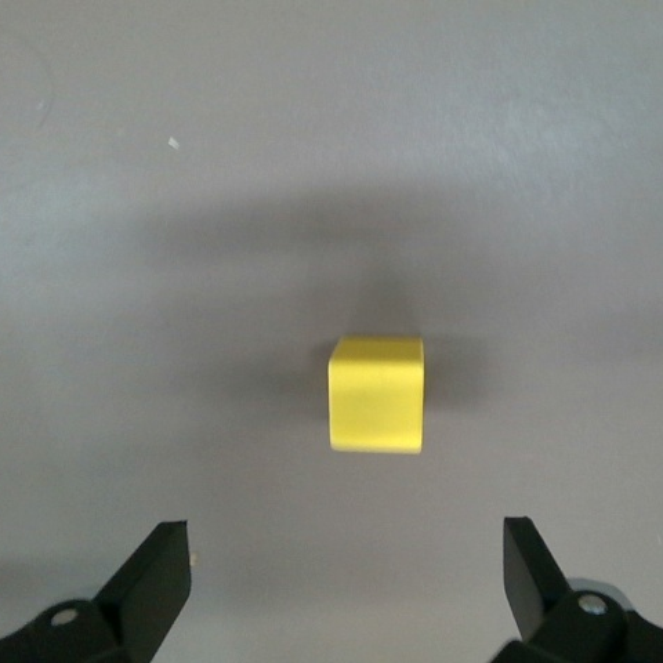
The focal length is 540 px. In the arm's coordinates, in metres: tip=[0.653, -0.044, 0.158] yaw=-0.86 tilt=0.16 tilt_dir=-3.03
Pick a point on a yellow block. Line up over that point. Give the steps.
Yellow block: pixel (376, 373)
Spot straight below the gripper: (379, 392)
Offset right in the image ≈ -0.001 m
Offset up in the image ≈ 0.011 m
Image right, in the arm's axes = (cos(yaw), sin(yaw)) = (cos(-0.86), sin(-0.86)) = (0.652, -0.758)
Image up, in the arm's axes = (-sin(yaw), cos(yaw)) = (0.758, 0.652)
Move = offset right × image right + offset up × image up = -0.001 × (0.652, -0.758) + 0.011 × (0.758, 0.652) = (0.008, 0.008) m
Target = tip + move = (0.653, -0.044) + (0.008, 0.008) = (0.661, -0.036) m
Distance to move = √(0.008² + 0.008²) = 0.011 m
Already lined up (within 0.02 m)? 0.011 < 0.02, so yes
